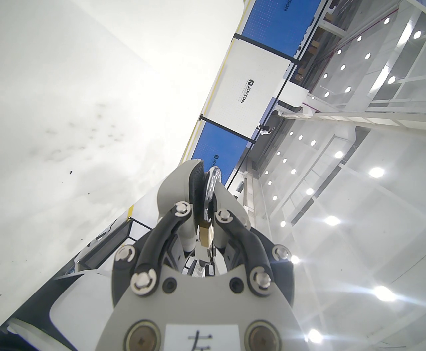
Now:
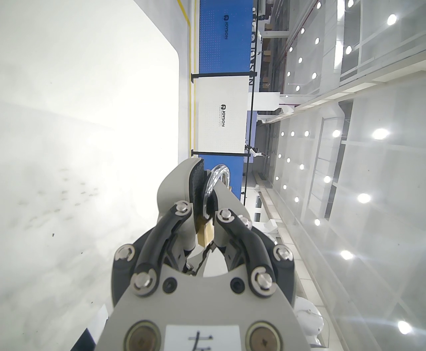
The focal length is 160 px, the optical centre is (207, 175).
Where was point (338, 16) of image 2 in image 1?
[399, 41]
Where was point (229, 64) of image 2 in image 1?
[275, 39]
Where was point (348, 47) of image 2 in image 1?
[393, 77]
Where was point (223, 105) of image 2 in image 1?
[251, 81]
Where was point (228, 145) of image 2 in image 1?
[238, 123]
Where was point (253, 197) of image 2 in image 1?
[238, 181]
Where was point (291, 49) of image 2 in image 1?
[339, 51]
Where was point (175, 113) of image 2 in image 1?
[214, 75]
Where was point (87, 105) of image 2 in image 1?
[147, 36]
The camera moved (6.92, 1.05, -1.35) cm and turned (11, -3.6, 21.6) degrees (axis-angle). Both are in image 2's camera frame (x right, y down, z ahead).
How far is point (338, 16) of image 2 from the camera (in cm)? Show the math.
Same point in image 1: (399, 41)
Lens distortion: too large to triangulate
Depth by eye ≈ 465.5 cm
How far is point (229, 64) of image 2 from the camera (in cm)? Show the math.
Same point in image 1: (275, 39)
Lens distortion: too large to triangulate
Depth by eye ≈ 280.1 cm
